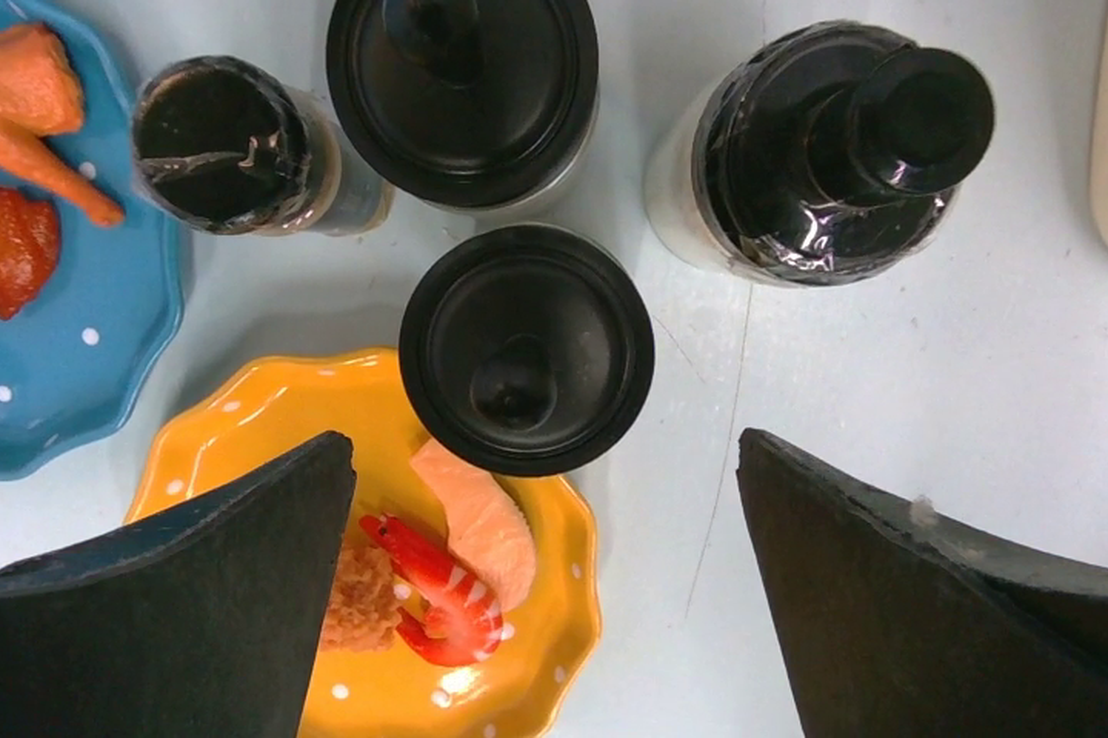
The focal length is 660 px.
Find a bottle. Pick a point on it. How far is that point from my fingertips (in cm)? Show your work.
Where the fingertips would meet: pixel (544, 448), depth ≈ 14.9 cm
Bottle: pixel (811, 162), depth ≈ 13.4 cm
Ahead = object depth - fingertip depth = 13.4 - 14.9 = -1.5 cm
Right of the fingertips ≈ 5.4 cm
Down from the fingertips ≈ -6.0 cm
Total distance = sqrt(ahead^2 + right^2 + down^2) = sqrt((-1.5)^2 + 5.4^2 + (-6.0)^2) = 8.2 cm
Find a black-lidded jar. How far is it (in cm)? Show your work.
Position in the image: (462, 76)
Edges: (336, 109), (596, 109)
Span in the image = 596 - 336 = 260 px
True span ≈ 5.9 cm
Depth = focal length * true span / span in the image = 660 * 5.9 / 260 = 15.0 cm
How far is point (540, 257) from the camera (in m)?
0.154
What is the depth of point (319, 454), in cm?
12.8
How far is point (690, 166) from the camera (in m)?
0.170
